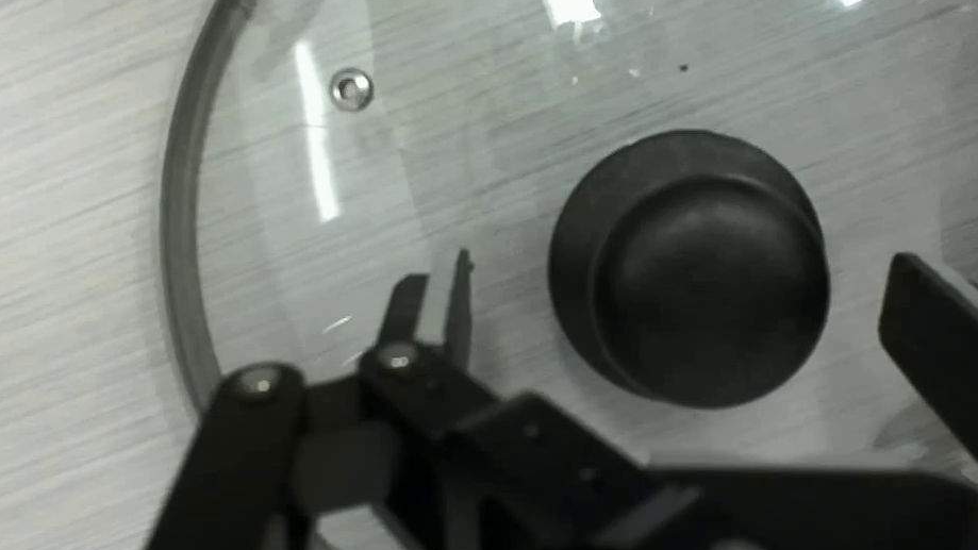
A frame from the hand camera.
Input: Is the breadth of the black knob smaller than 30 millimetres? (yes/no)
Output: No.
Input: What depth would a depth sensor at the camera report for the black knob? I need it in millimeters. Say it as you would aloud.
Output: One hundred fifty-three millimetres.
